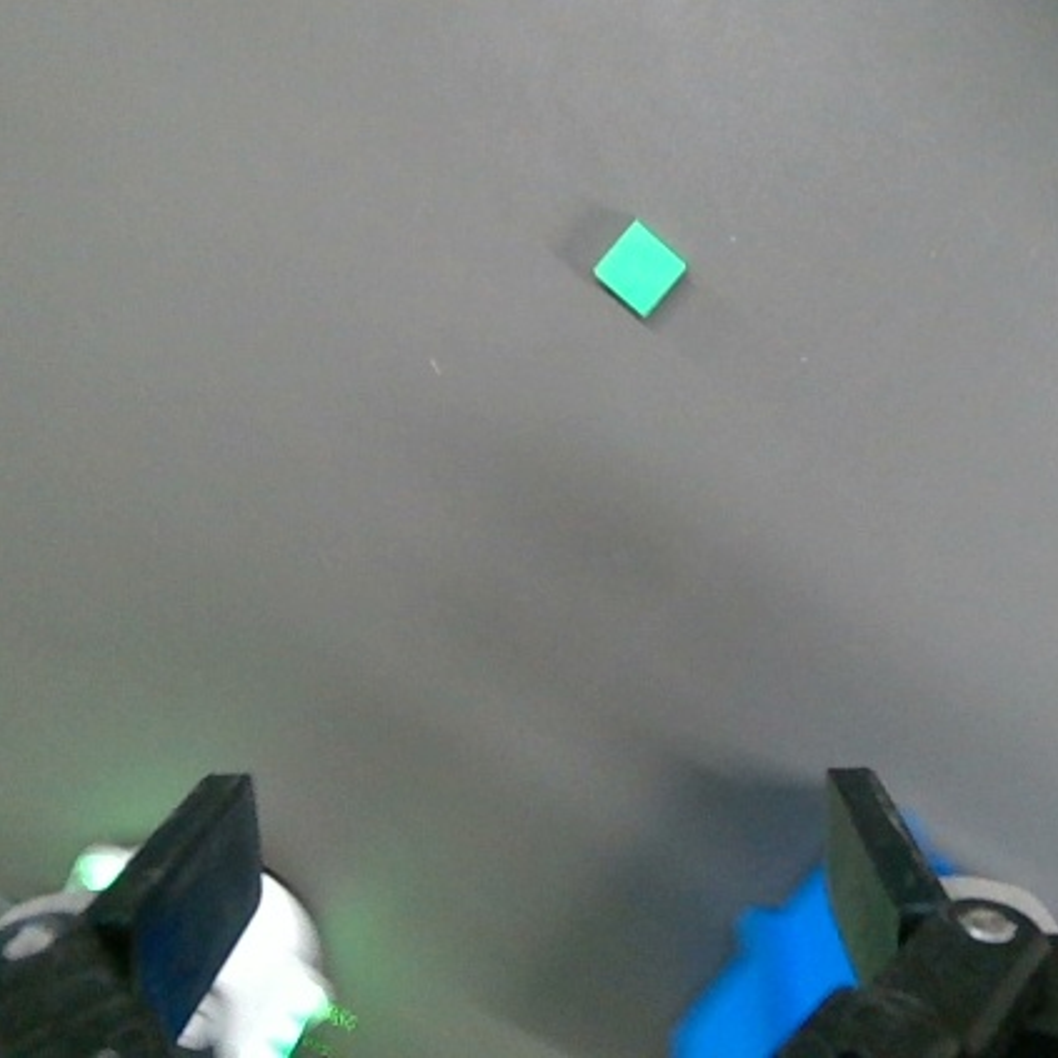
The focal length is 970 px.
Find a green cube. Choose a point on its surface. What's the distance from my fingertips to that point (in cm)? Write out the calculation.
Where the fingertips would meet: at (544, 835), depth ~ 16.4 cm
Green cube: at (639, 268), depth ~ 54.0 cm
Ahead = object depth - fingertip depth = 54.0 - 16.4 = 37.6 cm
Right of the fingertips ~ 2.9 cm
Down from the fingertips ~ -17.3 cm
Distance = sqrt(ahead**2 + right**2 + down**2) = sqrt(37.6**2 + 2.9**2 + (-17.3)**2) = 41.5 cm
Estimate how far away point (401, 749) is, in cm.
64.4
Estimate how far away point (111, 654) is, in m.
0.637
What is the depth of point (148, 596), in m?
0.623
